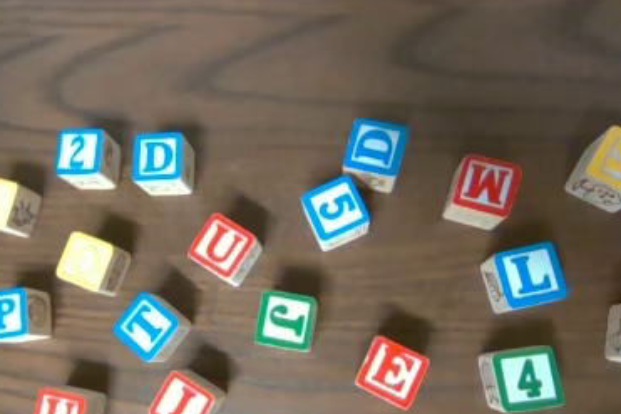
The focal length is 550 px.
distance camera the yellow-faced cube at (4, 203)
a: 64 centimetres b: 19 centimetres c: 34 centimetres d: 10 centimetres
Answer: c: 34 centimetres
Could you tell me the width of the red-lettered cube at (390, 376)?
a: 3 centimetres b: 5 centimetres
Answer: a: 3 centimetres
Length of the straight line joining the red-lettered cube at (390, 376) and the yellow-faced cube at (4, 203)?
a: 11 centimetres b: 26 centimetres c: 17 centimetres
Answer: b: 26 centimetres
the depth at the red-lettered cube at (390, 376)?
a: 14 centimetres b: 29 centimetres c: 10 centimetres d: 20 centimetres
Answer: b: 29 centimetres
